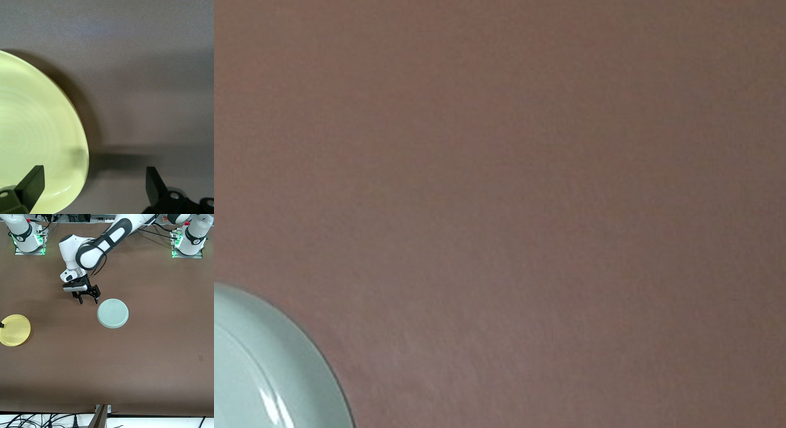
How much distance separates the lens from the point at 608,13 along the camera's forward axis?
0.917 feet

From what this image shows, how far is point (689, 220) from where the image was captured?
0.240 metres

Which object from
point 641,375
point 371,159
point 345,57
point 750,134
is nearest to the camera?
point 641,375

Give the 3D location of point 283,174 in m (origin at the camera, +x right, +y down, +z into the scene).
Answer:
(-0.090, -0.016, 0.284)

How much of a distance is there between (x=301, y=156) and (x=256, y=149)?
0.076ft

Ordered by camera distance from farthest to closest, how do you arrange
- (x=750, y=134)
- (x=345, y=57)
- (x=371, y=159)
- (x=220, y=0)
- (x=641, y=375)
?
(x=220, y=0) → (x=345, y=57) → (x=371, y=159) → (x=750, y=134) → (x=641, y=375)

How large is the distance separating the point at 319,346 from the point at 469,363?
58mm

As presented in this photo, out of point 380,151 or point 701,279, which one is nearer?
point 701,279

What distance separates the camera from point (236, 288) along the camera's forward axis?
0.267 m

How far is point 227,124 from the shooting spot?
30.2 cm

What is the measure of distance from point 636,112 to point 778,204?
57mm

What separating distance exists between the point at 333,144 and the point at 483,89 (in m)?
0.065

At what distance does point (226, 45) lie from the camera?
32.2 cm

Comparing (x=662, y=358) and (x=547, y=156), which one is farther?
(x=547, y=156)

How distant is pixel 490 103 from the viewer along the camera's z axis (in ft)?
0.904

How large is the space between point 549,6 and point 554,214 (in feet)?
0.299

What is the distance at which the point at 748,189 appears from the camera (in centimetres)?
24.0

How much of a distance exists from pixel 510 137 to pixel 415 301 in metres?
0.071

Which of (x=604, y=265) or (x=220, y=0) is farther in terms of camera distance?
(x=220, y=0)

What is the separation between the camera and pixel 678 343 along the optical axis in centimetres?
22.4

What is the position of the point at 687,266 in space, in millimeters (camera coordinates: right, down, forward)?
(59, 17, 234)

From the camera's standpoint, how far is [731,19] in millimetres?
267

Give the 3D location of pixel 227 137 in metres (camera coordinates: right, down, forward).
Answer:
(-0.121, -0.034, 0.299)
